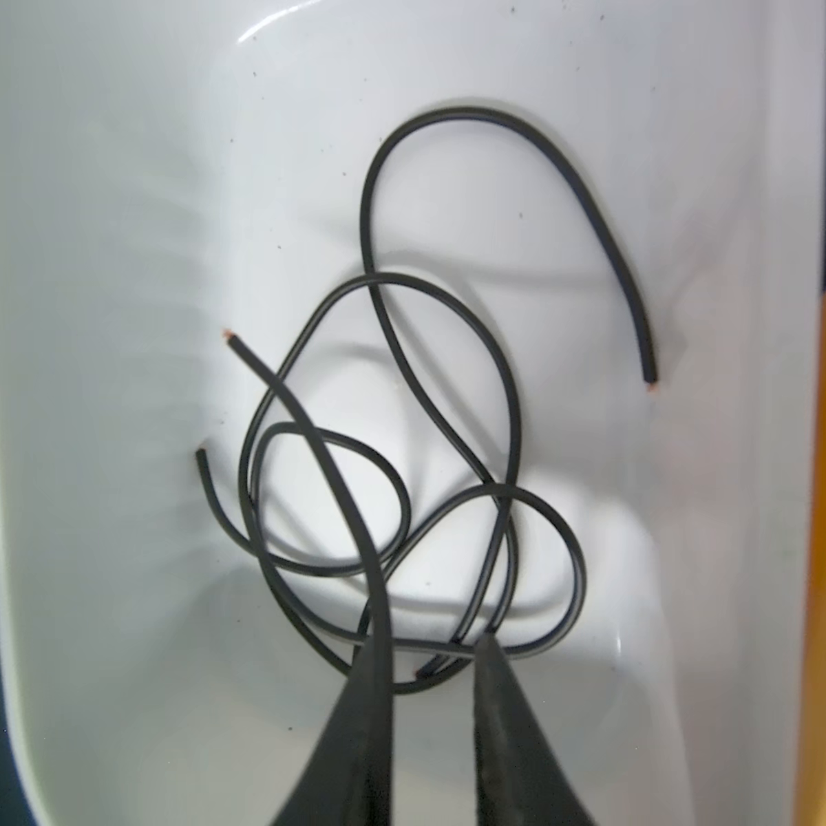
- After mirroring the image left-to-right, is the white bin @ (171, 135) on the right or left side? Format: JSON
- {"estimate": "right"}
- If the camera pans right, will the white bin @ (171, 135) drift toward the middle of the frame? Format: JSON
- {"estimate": "no"}
